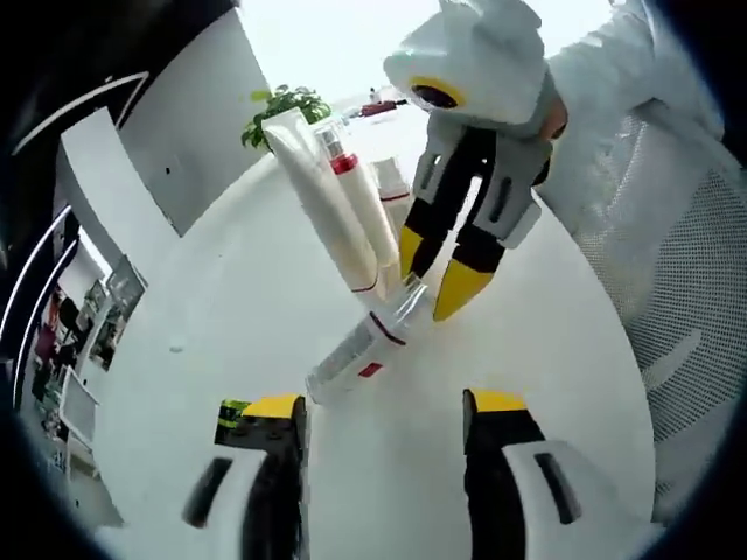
The distance between the camera and the small plant located at x=286, y=98 comes out to 730 millimetres.
The distance between the camera and the small bottle located at x=362, y=355 comes out to 161 millimetres.
The Euclidean distance from the small bottle located at x=362, y=355 to the small plant located at x=286, y=98 measures 1018 millimetres.
The width across the small bottle located at x=362, y=355 works out to 33 millimetres.
